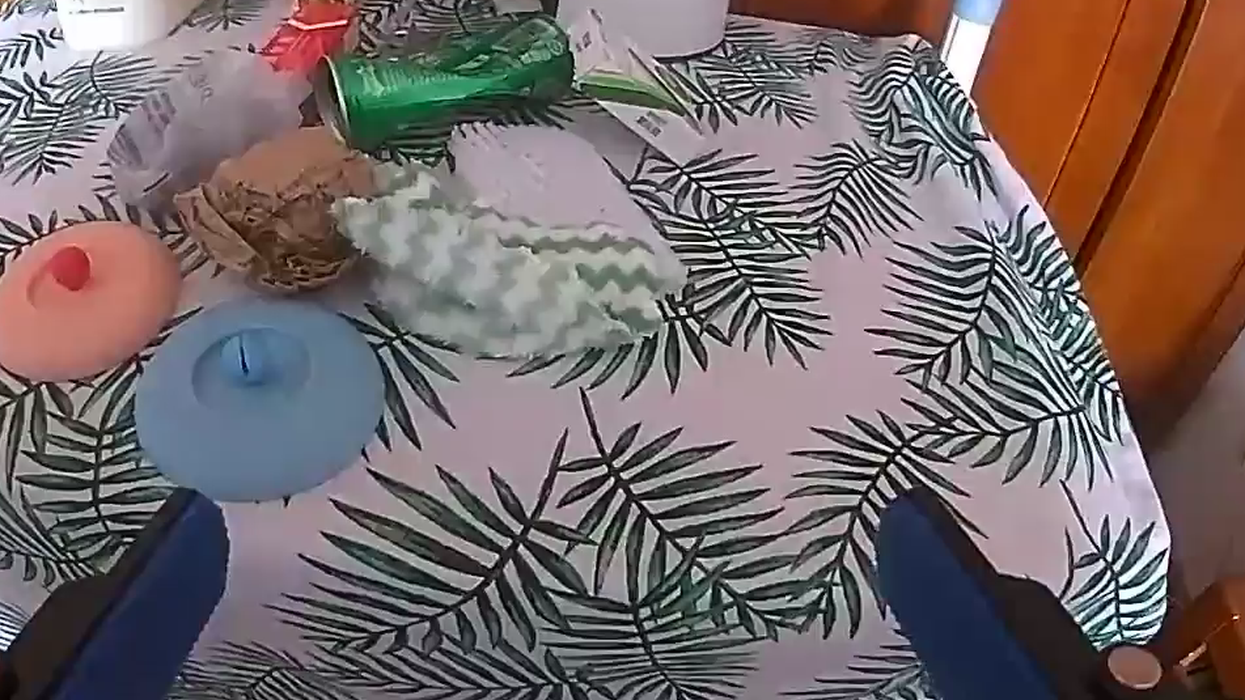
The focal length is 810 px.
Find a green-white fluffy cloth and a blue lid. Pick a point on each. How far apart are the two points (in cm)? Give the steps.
Green-white fluffy cloth: at (486, 281), depth ≈ 30.2 cm
Blue lid: at (261, 399), depth ≈ 27.9 cm
Difference across the image ≈ 9.2 cm
Depth difference = 30.2 − 27.9 = 2.3 cm
Distance = √(difference across the image² + depth difference²) = √(9.2² + 2.3²) = 9.5 cm
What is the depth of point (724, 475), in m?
0.28
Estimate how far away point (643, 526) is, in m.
0.26
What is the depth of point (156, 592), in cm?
8.7
